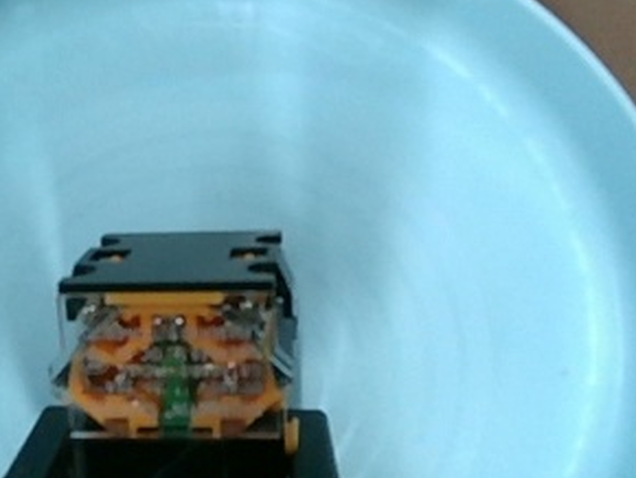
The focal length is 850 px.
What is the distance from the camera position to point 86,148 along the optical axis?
6.09 inches

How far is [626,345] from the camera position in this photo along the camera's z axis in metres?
0.17

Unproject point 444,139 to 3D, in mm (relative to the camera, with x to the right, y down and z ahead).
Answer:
(24, -19, 163)

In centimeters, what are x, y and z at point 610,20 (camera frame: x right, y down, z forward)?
(5.7, -4.3, 17.0)

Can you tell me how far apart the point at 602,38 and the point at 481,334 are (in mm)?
63

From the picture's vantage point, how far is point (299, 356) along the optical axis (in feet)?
0.56

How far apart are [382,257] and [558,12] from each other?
0.06m

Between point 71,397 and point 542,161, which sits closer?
point 71,397

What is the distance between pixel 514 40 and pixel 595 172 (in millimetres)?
30

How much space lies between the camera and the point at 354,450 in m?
0.18

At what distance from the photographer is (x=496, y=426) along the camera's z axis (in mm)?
179

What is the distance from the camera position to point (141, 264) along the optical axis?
13.7 cm

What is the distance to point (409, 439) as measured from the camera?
6.99 inches

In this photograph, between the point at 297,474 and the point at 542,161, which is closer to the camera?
the point at 297,474

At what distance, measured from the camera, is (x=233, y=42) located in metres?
0.15

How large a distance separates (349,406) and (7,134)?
85mm

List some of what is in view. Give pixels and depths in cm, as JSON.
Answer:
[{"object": "orange switch", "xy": [178, 360], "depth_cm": 12.9}]

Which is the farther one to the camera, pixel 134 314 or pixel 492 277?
pixel 492 277
